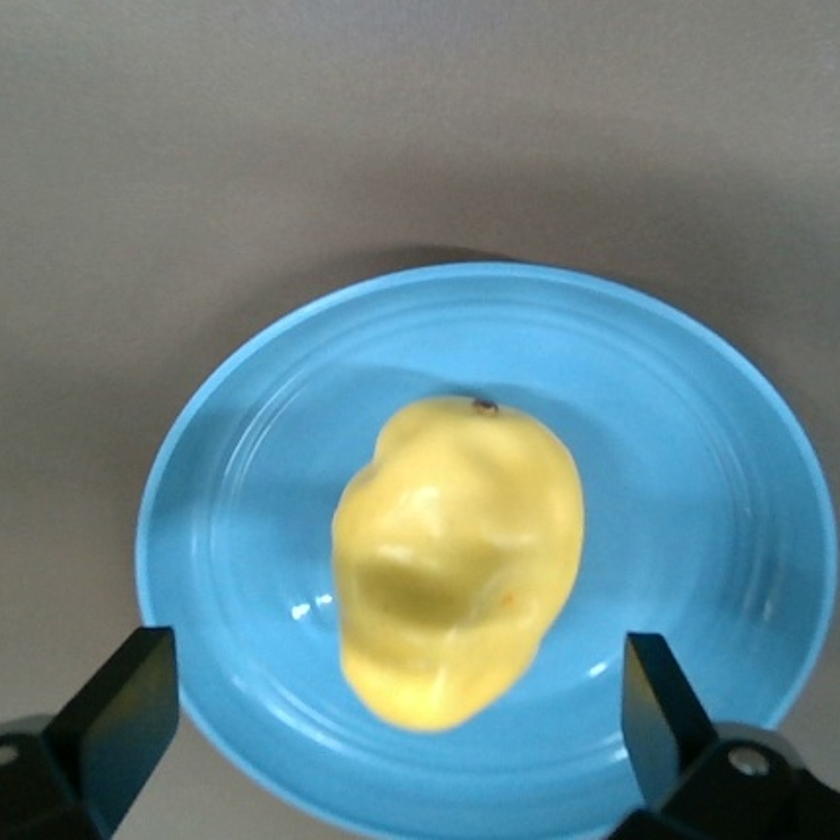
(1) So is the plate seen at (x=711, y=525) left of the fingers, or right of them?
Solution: My answer: right.
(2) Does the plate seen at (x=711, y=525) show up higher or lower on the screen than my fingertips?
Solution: In the image, the plate seen at (x=711, y=525) appears higher than the fingertips.
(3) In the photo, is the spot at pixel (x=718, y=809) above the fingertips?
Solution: No.
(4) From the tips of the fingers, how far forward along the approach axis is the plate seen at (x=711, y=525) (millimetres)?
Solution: It's 71 millimetres.
